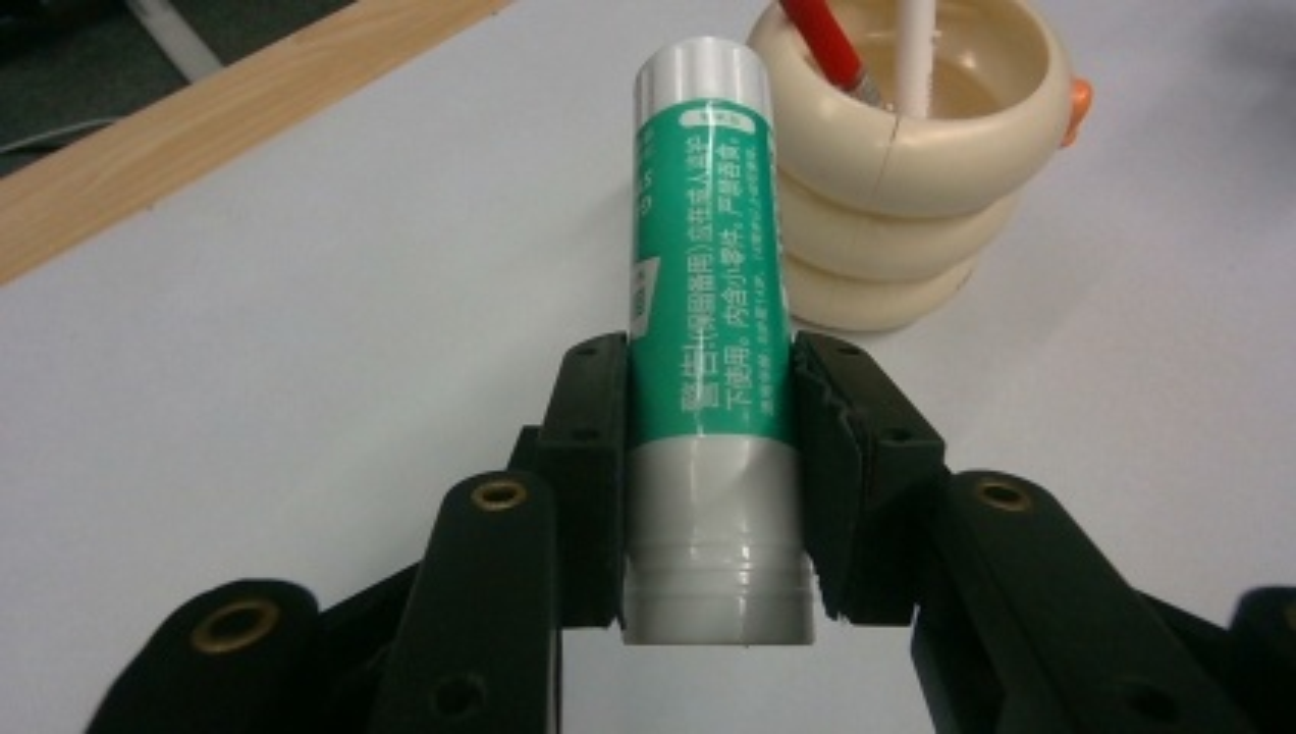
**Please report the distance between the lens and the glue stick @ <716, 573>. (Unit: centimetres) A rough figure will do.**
Around 8 cm.

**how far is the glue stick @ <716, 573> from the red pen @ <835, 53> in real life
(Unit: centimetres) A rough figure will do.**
That's roughly 19 cm.

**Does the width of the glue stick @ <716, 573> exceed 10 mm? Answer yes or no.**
Yes.

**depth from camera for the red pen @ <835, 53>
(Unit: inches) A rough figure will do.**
8 in or so.

